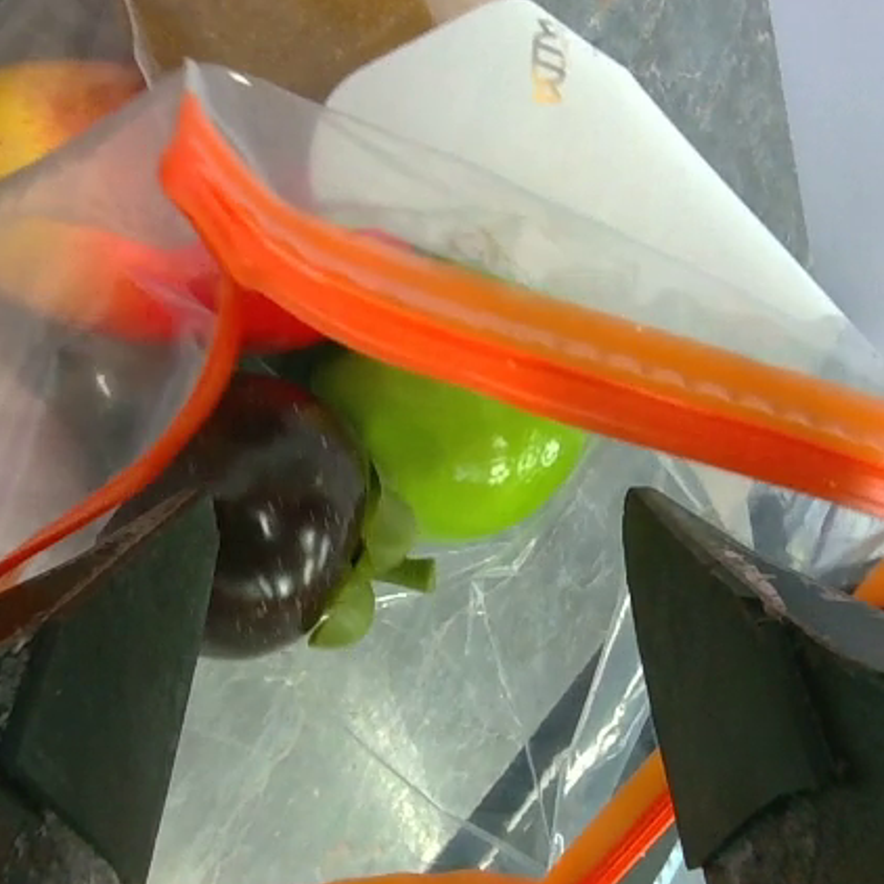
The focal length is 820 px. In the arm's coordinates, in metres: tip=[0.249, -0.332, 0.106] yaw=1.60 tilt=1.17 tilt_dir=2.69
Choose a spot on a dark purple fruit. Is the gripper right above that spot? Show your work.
Dark purple fruit: at (269, 516)
Where the gripper would land: (344, 501)
Offset right in the image ≈ -0.018 m
Offset up in the image ≈ -0.001 m
Image right, in the arm's axes = (cos(yaw), sin(yaw)) = (cos(1.60), sin(1.60)) = (-0.029, 1.000)
Image up, in the arm's axes = (-sin(yaw), cos(yaw)) = (-1.000, -0.029)
Move = offset right * image right + offset up * image up = -0.018 * (-0.029, 1.000) + (-0.001) * (-1.000, -0.029) = (0.002, -0.018) m
New position = tip + move = (0.249, -0.332) + (0.002, -0.018) = (0.251, -0.350) m
Length of the move = sqrt(0.002^2 + (-0.018)^2) = 0.018 m
Lined up (within 0.02 m)? 0.018 < 0.02, so yes
